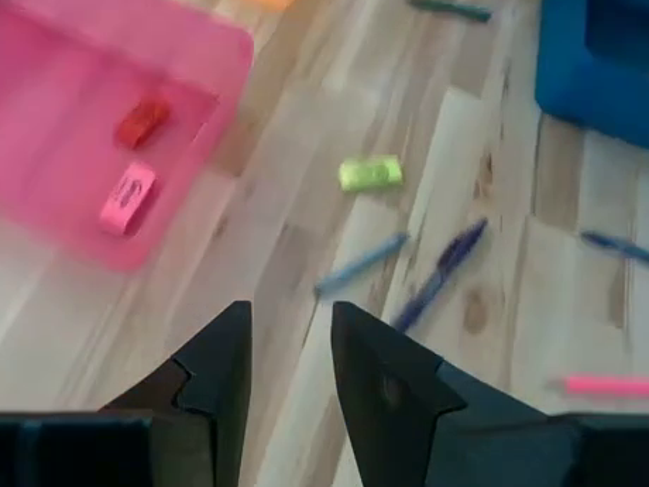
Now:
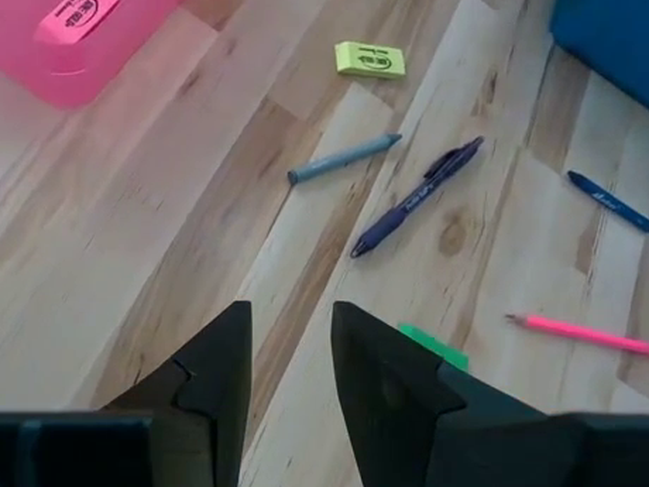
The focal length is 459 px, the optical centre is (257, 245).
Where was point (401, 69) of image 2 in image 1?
[398, 176]
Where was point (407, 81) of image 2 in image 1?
[406, 183]
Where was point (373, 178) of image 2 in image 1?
[390, 276]
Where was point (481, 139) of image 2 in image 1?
[485, 219]
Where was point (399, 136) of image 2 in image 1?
[408, 233]
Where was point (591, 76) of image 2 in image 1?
[587, 134]
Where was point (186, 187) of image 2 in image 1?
hidden
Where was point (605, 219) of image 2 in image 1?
[632, 268]
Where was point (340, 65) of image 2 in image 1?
[344, 185]
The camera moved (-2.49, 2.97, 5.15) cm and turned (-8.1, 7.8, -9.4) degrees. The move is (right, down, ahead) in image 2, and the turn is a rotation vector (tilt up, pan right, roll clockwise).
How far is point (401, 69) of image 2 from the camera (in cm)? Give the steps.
Same point in image 1: (398, 176)
Lens distortion: small
Corrected for the turn = (398, 176) rotated by (8.1, -7.8, 9.4) degrees = (350, 131)
Disparity in y = 131 − 69 = 62 px
Pixels from centre = 131 − 245 = -114 px
Depth = (focal length × move down − pixels from centre × move ahead) ÷ disparity = (459 × 2.97 − (-114) × 5.15) ÷ 62 = (1363.23 − (-587.1)) ÷ 62 = 1950.33 ÷ 62 = 31.5 cm
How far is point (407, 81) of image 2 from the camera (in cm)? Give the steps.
Same point in image 1: (406, 183)
Lens distortion: small
Corrected for the turn = (406, 183) rotated by (8.1, -7.8, 9.4) degrees = (356, 139)
Disparity in y = 139 − 81 = 58 px
Pixels from centre = 139 − 245 = -106 px
Depth = (focal length × move down − pixels from centre × move ahead) ÷ disparity = (459 × 2.97 − (-106) × 5.15) ÷ 58 = (1363.23 − (-545.9)) ÷ 58 = 1909.13 ÷ 58 = 32.9 cm
